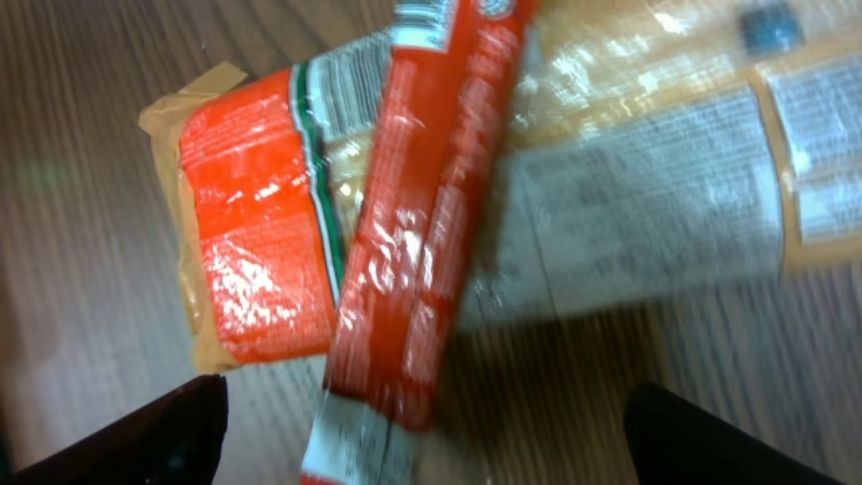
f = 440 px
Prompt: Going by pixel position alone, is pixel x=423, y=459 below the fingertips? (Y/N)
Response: Y

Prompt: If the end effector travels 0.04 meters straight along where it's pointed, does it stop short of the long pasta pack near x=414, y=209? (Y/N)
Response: N

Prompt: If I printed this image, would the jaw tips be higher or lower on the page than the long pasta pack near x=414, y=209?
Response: lower

